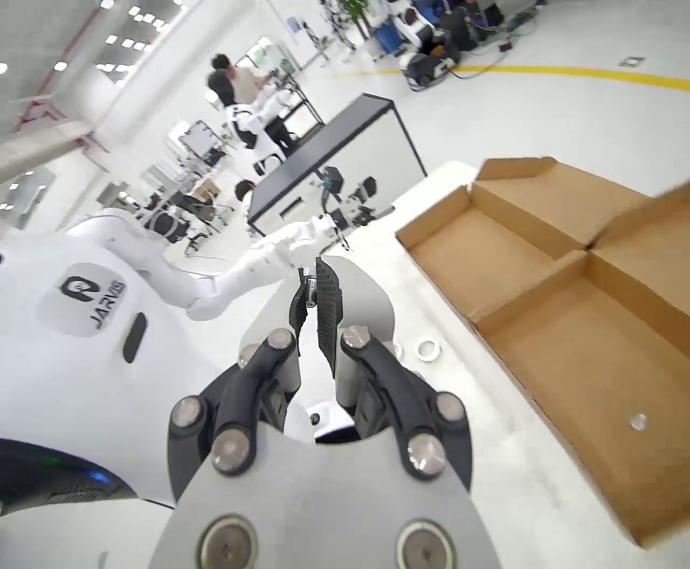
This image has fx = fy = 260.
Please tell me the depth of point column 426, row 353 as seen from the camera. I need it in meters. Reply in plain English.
Point column 426, row 353 appears at a camera distance of 0.515 meters.
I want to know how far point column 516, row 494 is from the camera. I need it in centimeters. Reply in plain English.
The camera sees point column 516, row 494 at a depth of 32.2 centimeters.
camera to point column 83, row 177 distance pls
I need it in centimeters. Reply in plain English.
The range from the camera to point column 83, row 177 is 454.2 centimeters.
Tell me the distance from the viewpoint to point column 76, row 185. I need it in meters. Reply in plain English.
Point column 76, row 185 has a depth from the camera of 4.439 meters.
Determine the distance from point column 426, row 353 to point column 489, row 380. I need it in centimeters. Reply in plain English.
The segment joining point column 426, row 353 and point column 489, row 380 has a length of 12.3 centimeters.
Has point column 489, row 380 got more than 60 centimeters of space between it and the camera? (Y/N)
N
